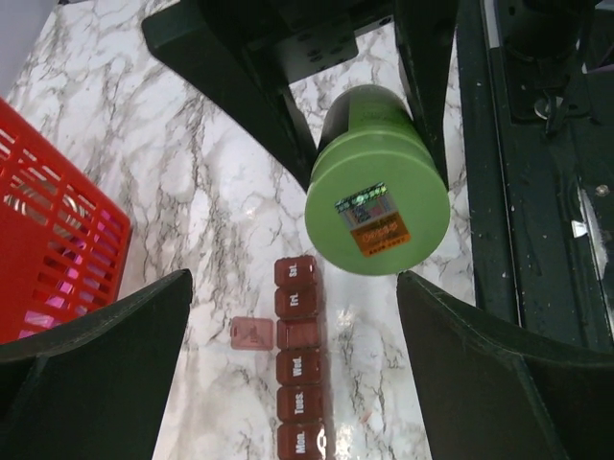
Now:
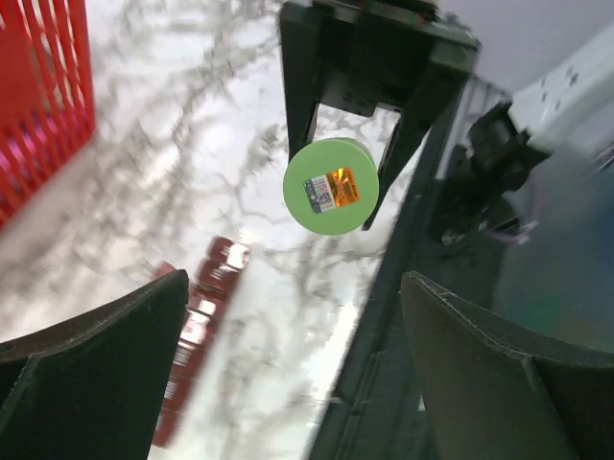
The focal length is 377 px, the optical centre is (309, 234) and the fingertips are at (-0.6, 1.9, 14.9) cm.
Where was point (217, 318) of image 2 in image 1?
[319, 344]
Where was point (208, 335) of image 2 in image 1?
[320, 367]
